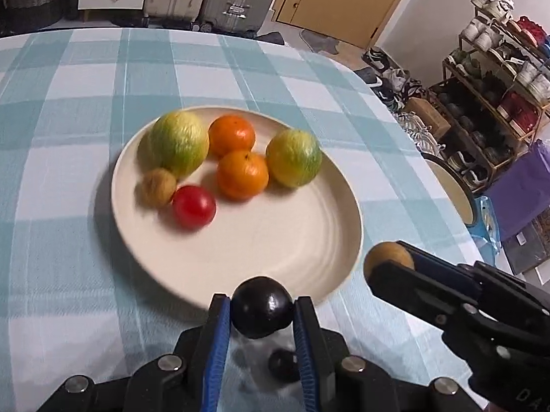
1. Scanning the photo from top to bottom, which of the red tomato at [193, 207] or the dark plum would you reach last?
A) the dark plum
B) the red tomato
A
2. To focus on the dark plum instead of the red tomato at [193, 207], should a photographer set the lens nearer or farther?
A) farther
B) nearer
B
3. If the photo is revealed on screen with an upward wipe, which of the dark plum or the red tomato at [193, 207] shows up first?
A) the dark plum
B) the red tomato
A
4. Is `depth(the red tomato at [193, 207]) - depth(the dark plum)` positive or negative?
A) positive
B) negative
A
